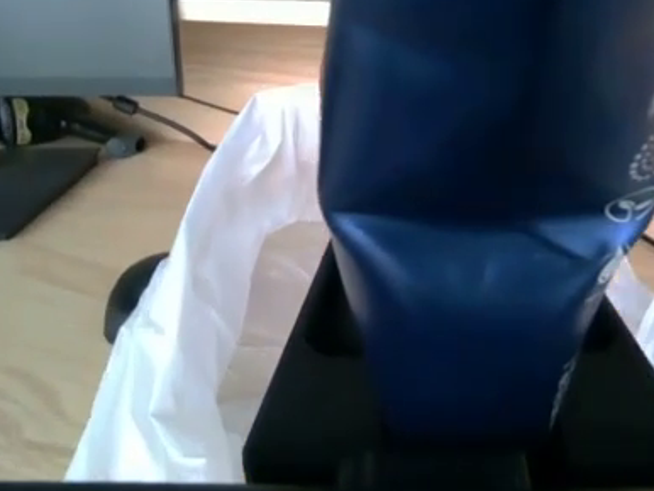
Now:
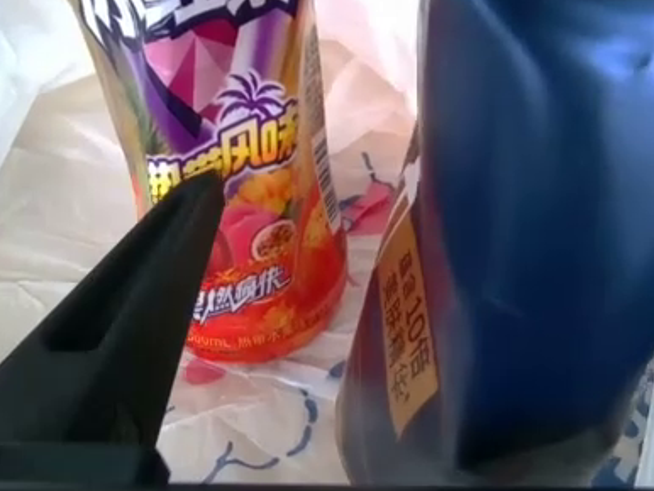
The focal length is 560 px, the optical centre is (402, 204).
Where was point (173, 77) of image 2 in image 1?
hidden
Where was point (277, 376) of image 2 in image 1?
hidden
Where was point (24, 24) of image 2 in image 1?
[267, 201]
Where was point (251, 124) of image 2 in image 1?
hidden
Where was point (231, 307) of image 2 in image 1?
hidden
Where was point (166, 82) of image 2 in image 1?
hidden
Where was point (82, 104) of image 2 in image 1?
[284, 243]
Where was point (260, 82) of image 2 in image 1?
hidden
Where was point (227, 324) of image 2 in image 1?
hidden
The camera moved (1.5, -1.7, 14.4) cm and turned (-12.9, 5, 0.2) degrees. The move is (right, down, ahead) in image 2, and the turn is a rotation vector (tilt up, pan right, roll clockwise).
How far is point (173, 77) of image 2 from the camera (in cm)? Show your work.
In image 1: hidden, so can't triangulate
Depth by eye: about 11.3 cm
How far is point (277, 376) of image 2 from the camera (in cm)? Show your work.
In image 1: hidden, so can't triangulate
Depth by eye: about 17.2 cm
